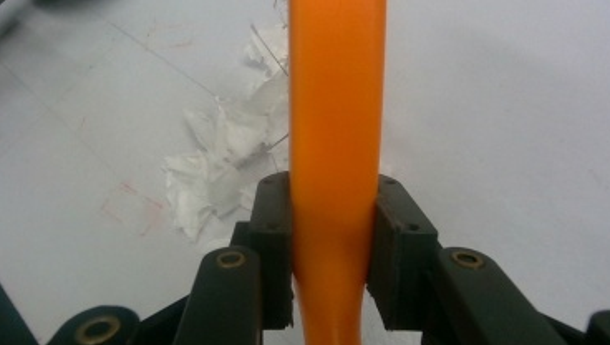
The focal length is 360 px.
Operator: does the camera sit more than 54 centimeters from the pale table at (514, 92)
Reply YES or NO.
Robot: NO.
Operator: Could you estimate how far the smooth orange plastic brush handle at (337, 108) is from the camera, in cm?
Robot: Approximately 8.2 centimeters.
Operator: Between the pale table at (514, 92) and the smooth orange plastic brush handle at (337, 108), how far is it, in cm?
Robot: Approximately 19.6 centimeters.
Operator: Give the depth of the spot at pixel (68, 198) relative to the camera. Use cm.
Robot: Approximately 25.9 centimeters.
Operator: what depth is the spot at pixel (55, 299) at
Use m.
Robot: Approximately 0.230 meters.
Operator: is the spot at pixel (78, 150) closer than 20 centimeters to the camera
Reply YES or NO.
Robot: NO.
